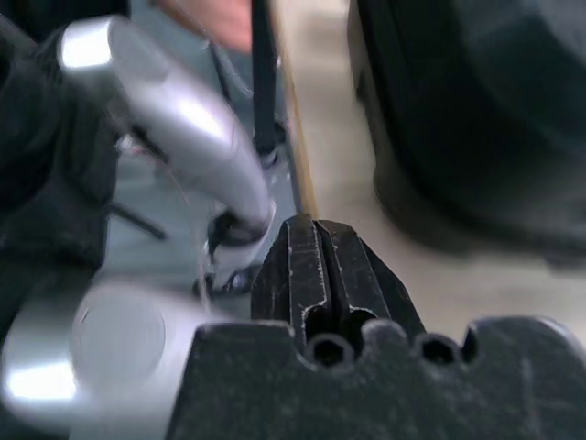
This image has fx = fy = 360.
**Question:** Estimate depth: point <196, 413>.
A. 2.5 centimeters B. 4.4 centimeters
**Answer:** B.

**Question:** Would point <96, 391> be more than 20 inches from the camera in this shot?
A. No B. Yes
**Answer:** A.

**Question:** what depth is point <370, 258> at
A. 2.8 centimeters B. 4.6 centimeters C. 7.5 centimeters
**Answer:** C.

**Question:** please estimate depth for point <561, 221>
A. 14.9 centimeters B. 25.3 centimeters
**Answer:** A.

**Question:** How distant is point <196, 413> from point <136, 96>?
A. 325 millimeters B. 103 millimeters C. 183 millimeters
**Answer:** A.

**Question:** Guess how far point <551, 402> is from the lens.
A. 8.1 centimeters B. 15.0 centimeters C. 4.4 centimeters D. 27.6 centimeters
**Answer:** C.

